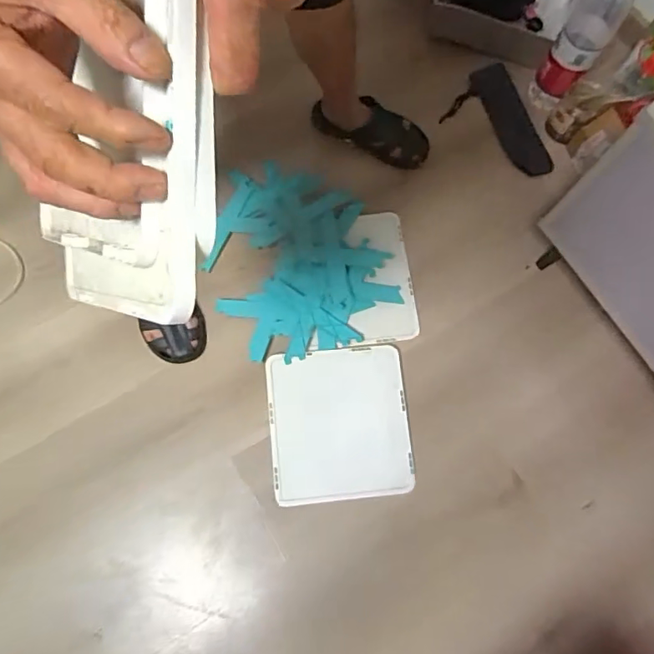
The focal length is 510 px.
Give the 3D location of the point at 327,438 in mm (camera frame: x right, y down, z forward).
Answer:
(1, 191, 872)

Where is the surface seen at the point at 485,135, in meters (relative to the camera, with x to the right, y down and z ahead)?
(0.324, -0.391, 1.049)

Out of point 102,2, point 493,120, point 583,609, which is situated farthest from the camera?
point 493,120

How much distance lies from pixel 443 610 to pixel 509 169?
0.817 meters

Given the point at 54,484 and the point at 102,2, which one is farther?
the point at 54,484

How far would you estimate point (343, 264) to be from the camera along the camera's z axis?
0.952 metres

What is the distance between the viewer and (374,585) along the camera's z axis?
2.976 ft

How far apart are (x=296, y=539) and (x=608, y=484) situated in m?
0.543

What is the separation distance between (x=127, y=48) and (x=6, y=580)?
901 mm

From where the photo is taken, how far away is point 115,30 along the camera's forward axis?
21.6cm

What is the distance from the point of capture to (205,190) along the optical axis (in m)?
0.244

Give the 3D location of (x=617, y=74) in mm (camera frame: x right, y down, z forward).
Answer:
(593, -515, 1048)

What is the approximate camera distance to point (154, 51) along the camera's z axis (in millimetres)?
223

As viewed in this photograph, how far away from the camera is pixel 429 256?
97.4 centimetres

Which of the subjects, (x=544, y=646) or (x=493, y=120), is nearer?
(x=544, y=646)

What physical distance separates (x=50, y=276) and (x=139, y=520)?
19.24 inches

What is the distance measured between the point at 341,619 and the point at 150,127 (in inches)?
35.63

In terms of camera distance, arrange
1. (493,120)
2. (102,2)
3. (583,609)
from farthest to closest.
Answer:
(493,120) → (583,609) → (102,2)

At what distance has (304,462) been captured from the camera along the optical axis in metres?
0.855

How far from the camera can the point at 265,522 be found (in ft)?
2.998

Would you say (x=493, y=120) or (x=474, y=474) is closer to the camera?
(x=474, y=474)

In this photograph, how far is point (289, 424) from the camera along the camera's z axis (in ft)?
2.863

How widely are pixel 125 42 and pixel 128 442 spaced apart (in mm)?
790
